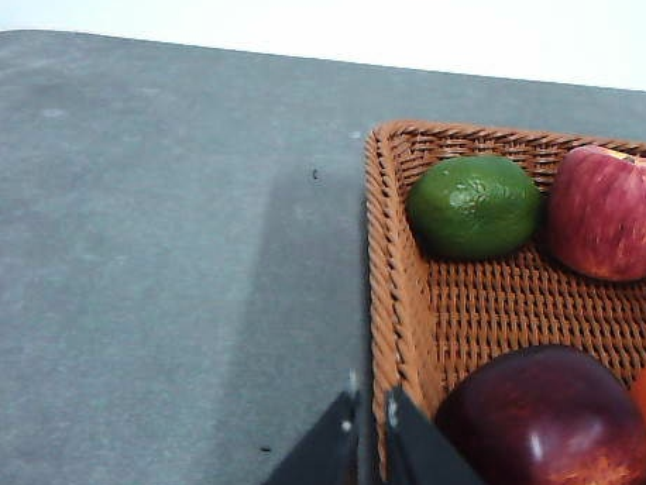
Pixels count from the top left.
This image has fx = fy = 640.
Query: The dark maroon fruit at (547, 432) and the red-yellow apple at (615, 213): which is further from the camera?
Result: red-yellow apple
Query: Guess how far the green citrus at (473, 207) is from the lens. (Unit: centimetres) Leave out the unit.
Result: 33.1
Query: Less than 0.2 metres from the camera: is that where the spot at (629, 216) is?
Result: no
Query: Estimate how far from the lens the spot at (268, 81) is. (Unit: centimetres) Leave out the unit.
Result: 64.4
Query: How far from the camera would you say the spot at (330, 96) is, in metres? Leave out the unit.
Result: 0.621
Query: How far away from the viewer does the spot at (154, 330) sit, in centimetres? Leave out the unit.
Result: 31.7
